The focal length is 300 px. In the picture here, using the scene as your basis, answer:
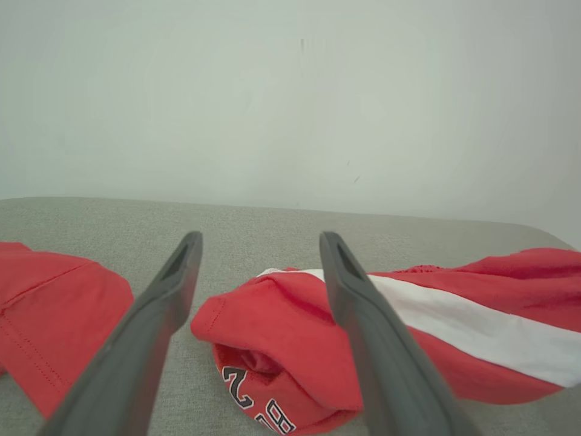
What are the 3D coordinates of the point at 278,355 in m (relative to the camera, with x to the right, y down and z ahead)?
(-0.008, 0.083, 0.181)

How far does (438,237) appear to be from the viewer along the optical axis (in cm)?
48.1

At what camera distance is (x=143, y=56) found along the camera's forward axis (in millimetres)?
441

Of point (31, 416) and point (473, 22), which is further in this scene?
point (473, 22)

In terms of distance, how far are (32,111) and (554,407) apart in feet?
2.451

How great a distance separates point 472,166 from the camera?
72.0 cm

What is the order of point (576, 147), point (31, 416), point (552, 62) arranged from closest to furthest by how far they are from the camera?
point (31, 416) → point (552, 62) → point (576, 147)

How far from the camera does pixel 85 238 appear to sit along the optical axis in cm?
30.2

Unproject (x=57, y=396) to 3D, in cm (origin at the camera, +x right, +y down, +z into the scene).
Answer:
(-13.6, 10.6, 15.8)

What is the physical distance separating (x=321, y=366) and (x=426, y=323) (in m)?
0.085

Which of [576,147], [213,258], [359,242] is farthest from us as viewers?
[576,147]

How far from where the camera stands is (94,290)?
0.197 m

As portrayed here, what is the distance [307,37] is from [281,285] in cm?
44.9

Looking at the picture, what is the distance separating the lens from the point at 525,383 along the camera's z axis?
0.192 m

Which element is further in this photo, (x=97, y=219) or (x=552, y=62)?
(x=552, y=62)

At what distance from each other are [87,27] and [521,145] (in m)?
0.906

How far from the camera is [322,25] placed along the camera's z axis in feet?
1.615

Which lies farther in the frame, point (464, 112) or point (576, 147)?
point (576, 147)

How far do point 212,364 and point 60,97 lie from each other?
49.4 centimetres

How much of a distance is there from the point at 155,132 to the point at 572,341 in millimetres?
564

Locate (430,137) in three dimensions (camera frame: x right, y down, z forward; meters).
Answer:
(0.292, -0.170, 0.653)

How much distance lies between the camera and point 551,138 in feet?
2.418

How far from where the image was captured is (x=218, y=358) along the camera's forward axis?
197mm
